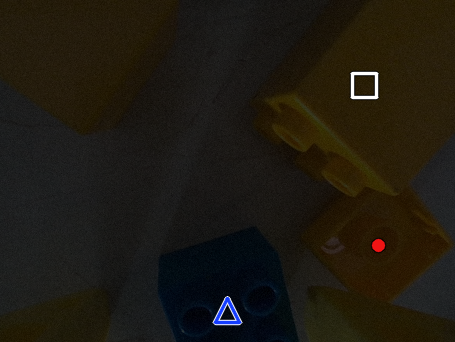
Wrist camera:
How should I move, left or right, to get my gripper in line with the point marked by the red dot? right
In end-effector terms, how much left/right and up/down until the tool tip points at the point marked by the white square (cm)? right: 2.9 / up: 6.5
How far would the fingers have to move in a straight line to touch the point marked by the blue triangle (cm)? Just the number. 1.8
